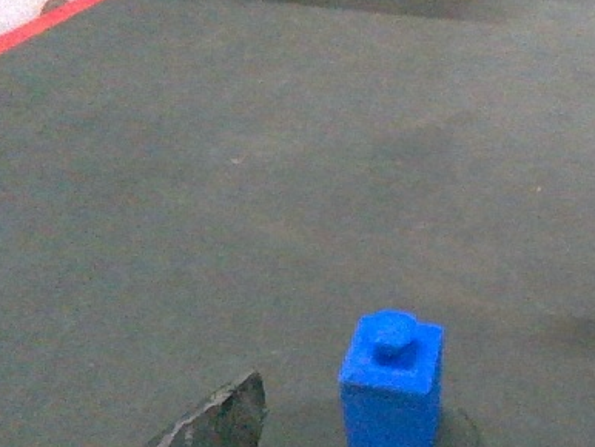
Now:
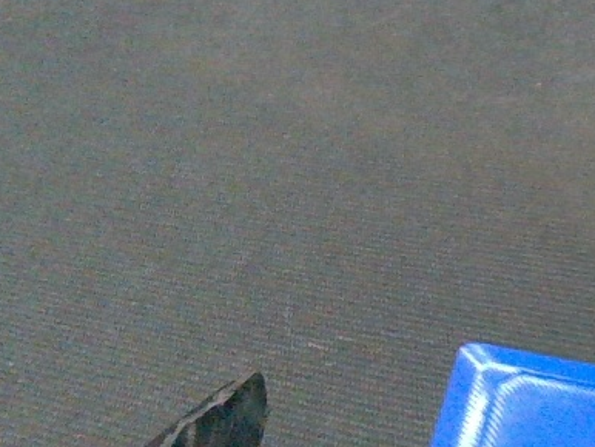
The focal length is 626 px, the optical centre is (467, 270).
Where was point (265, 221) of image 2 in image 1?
[246, 293]
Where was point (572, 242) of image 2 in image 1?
[411, 305]
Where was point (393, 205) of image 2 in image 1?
[318, 287]
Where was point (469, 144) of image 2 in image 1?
[358, 258]
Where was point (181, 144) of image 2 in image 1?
[188, 252]
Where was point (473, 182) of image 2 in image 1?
[361, 277]
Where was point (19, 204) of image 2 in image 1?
[87, 281]
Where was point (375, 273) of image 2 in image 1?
[309, 318]
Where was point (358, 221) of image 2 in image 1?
[299, 294]
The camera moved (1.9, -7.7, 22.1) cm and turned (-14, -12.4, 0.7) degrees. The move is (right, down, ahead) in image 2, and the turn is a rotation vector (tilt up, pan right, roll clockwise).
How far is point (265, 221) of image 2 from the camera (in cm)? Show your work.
Same point in image 1: (246, 293)
Lens distortion: small
Without the rotation = (246, 293) rotated by (14, 12.4, -0.7) degrees = (387, 142)
Parallax in x = 387 - 265 = 122 px
Pixels from centre = 387 - 467 = -80 px
Depth = (focal length * move right - pixels from centre * move ahead) / parallax = (626 * 1.9 - (-80) * 22.1) / 122 = (1189.4 - (-1768)) / 122 = 2957.4 / 122 = 24.2 cm
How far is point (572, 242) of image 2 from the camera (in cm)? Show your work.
Same point in image 1: (411, 305)
Lens distortion: small
Without the rotation = (411, 305) rotated by (14, 12.4, -0.7) degrees = (547, 150)
Parallax in y = 150 - 242 = -92 px
Pixels from centre = 150 - 270 = -120 px
Depth = (focal length * move down - pixels from centre * move ahead) / parallax = (626 * (-7.7) - (-120) * 22.1) / (-92) = (-4820.2 - (-2652)) / (-92) = -2168.2 / (-92) = 23.6 cm
